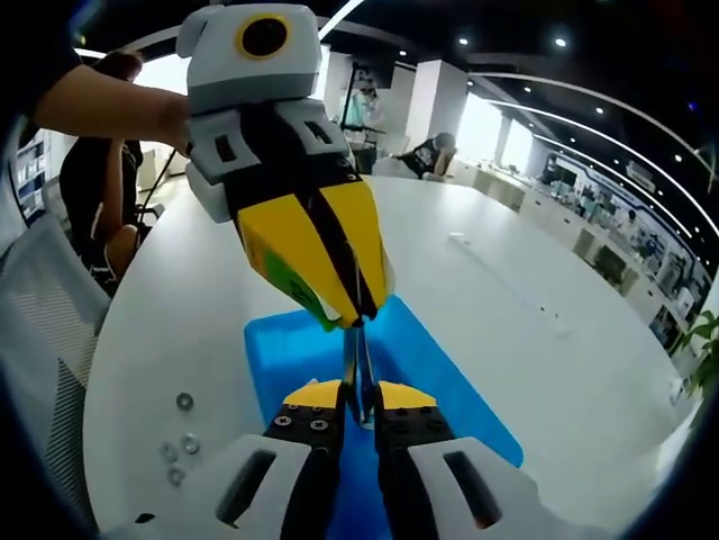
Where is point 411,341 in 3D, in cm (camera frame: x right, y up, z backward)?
(3.9, -5.0, -17.4)

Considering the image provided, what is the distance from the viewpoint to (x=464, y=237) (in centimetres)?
46.0

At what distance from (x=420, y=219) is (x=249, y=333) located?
1.446ft

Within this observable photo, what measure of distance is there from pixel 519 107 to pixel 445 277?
226.66 inches

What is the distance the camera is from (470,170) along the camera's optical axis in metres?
2.643

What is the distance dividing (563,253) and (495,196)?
7.901 ft

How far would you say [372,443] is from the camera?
0.441ft

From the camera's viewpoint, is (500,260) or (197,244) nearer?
(197,244)

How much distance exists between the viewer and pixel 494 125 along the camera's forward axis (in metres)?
3.669

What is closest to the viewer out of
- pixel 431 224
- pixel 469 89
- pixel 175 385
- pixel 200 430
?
pixel 200 430

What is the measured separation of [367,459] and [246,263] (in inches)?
10.12

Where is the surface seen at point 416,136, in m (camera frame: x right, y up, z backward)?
(0.948, 2.387, -3.506)

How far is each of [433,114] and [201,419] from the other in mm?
4311

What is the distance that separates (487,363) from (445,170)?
2218 millimetres

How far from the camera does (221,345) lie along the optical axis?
0.180 meters

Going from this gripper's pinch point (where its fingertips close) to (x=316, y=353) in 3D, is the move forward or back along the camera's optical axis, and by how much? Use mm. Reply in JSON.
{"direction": "forward", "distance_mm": 58}

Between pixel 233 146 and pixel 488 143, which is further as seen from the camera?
pixel 488 143

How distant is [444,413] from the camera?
0.471 ft

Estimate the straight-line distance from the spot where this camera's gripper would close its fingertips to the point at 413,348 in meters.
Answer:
0.059

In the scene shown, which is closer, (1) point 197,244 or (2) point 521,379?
(2) point 521,379

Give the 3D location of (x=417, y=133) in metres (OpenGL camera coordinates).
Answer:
(0.963, 2.434, -3.461)

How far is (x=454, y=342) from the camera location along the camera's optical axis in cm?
22.7

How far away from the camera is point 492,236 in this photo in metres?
0.506

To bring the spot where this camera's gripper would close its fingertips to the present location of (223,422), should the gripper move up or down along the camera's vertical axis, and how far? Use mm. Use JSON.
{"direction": "down", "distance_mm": 44}

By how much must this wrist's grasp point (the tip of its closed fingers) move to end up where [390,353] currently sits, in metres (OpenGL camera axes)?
(0.021, -0.005, -0.069)

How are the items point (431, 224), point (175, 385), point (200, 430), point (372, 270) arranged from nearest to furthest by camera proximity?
point (372, 270), point (200, 430), point (175, 385), point (431, 224)

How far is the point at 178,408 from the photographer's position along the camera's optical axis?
0.120 meters
